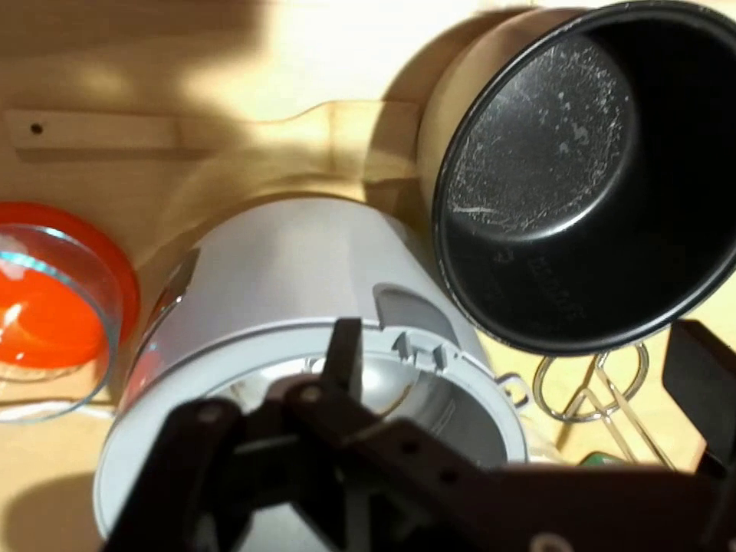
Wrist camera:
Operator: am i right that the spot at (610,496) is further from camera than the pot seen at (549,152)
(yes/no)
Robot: No
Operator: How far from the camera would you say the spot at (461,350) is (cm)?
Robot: 31.6 cm
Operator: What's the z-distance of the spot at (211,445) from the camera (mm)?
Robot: 100 mm
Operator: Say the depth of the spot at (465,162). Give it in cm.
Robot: 47.4 cm
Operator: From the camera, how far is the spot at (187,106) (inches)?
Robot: 17.3 in
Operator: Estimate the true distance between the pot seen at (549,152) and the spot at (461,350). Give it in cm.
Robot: 24.3 cm
